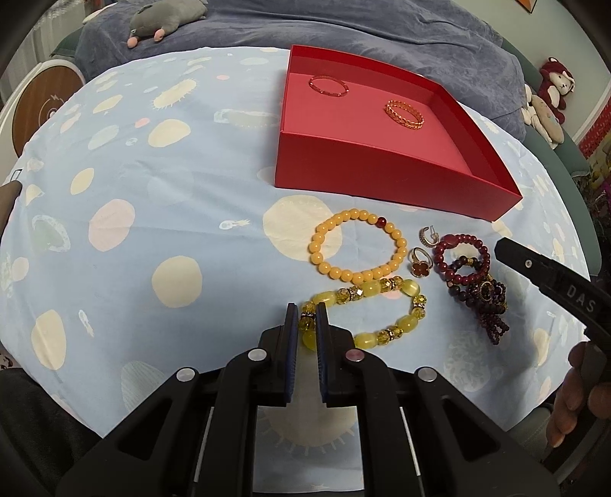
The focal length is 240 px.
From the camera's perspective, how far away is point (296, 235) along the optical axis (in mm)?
152

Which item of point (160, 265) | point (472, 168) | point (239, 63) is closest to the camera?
point (160, 265)

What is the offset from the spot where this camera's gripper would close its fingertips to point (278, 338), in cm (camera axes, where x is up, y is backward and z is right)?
(-0.2, 4.1, -1.1)

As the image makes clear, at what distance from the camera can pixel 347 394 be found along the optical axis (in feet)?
0.21

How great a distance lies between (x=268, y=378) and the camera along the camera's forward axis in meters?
0.07

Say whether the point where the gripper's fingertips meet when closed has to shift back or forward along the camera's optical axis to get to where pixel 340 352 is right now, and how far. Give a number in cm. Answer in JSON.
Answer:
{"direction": "back", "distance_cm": 4.9}

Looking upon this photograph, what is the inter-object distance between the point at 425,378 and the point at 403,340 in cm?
7.6

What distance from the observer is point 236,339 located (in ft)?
0.39

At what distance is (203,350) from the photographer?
0.366 feet

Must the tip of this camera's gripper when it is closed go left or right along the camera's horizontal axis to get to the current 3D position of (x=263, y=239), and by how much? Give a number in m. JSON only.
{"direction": "left", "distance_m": 0.026}

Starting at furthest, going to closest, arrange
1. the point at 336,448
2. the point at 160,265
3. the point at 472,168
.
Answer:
the point at 472,168
the point at 160,265
the point at 336,448

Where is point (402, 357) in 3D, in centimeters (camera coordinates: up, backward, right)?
(-6.8, -12.6, 6.0)

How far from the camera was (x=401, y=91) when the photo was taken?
286 millimetres

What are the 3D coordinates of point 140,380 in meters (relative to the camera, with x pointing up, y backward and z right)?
(-0.076, -0.094, -0.095)

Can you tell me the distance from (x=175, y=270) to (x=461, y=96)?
1.12 meters

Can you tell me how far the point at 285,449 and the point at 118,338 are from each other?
0.12 meters

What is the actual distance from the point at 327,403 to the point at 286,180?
13.6cm

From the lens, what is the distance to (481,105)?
2.234 ft

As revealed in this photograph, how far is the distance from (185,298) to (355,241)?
0.12m

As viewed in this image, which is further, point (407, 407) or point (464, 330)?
point (464, 330)

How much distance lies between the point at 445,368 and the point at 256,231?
0.522 ft

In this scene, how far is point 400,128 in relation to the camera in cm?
24.0

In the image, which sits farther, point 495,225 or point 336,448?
point 495,225

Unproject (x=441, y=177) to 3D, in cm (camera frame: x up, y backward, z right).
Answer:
(5.2, -14.8, 10.1)

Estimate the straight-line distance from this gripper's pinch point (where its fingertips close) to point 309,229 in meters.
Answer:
0.05

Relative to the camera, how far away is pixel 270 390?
6.5cm
